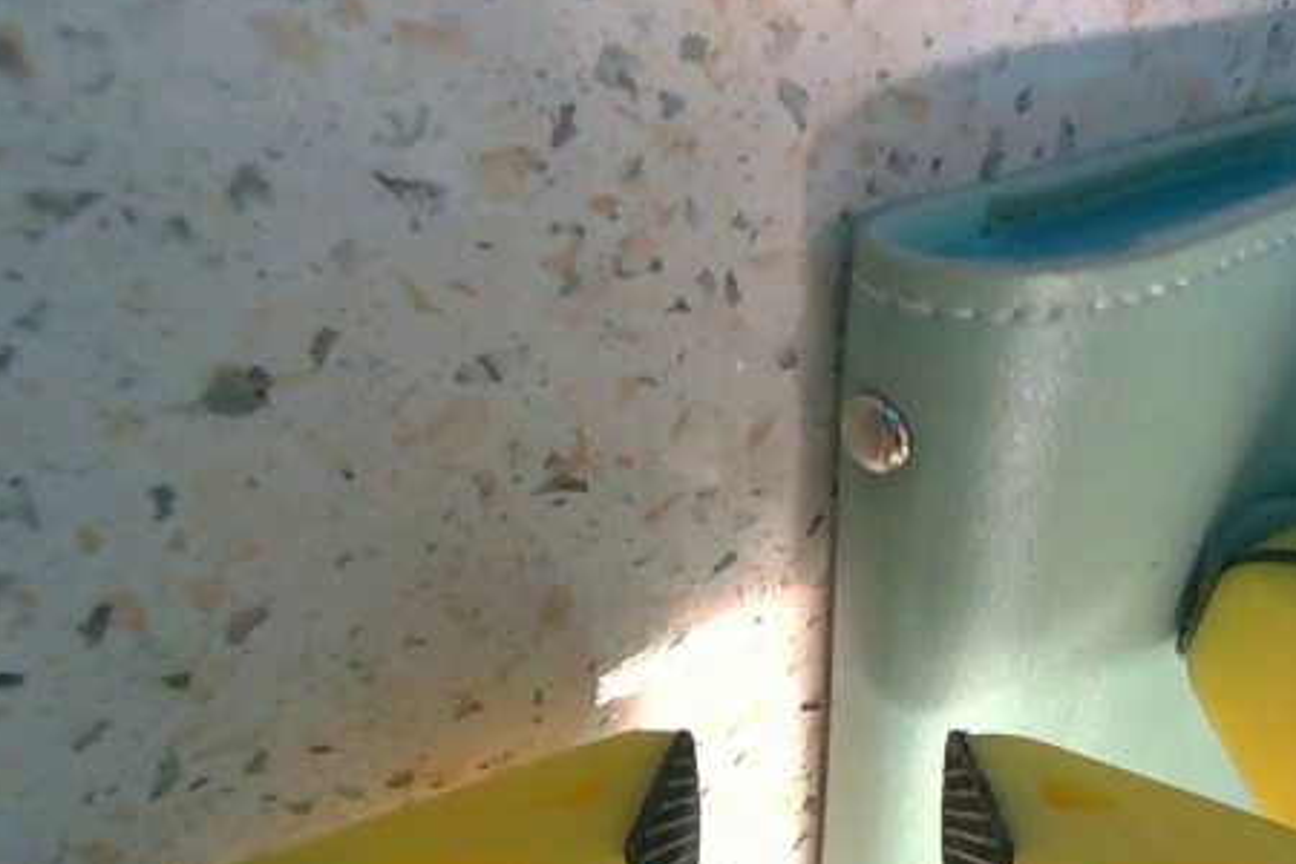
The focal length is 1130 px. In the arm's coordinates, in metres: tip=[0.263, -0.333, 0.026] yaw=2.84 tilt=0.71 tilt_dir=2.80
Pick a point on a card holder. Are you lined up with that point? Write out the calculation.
Card holder: at (1098, 433)
Spot straight below the gripper: (716, 688)
Offset right in the image ≈ 0.028 m
Offset up in the image ≈ 0.024 m
Image right, in the arm's axes = (cos(yaw), sin(yaw)) = (cos(2.84), sin(2.84)) = (-0.955, 0.297)
Image up, in the arm's axes = (-sin(yaw), cos(yaw)) = (-0.297, -0.955)
Move = offset right × image right + offset up × image up = 0.028 × (-0.955, 0.297) + 0.024 × (-0.297, -0.955) = (-0.034, -0.015) m
Target = tip + move = (0.263, -0.333) + (-0.034, -0.015) = (0.229, -0.348) m
Distance to move = √((-0.034)² + (-0.015)²) = 0.037 m
Lined up (within 0.02 m)? 0.037 ≥ 0.02, so no
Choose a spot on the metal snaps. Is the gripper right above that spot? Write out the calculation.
Metal snaps: at (874, 433)
Spot straight below the gripper: (716, 688)
Offset right in the image ≈ 0.011 m
Offset up in the image ≈ 0.026 m
Image right, in the arm's axes = (cos(yaw), sin(yaw)) = (cos(2.84), sin(2.84)) = (-0.955, 0.297)
Image up, in the arm's axes = (-sin(yaw), cos(yaw)) = (-0.297, -0.955)
Move = offset right × image right + offset up × image up = 0.011 × (-0.955, 0.297) + 0.026 × (-0.297, -0.955) = (-0.018, -0.022) m
Target = tip + move = (0.263, -0.333) + (-0.018, -0.022) = (0.245, -0.355) m
Distance to move = √((-0.018)² + (-0.022)²) = 0.028 m
Lined up (within 0.02 m)? 0.028 ≥ 0.02, so no
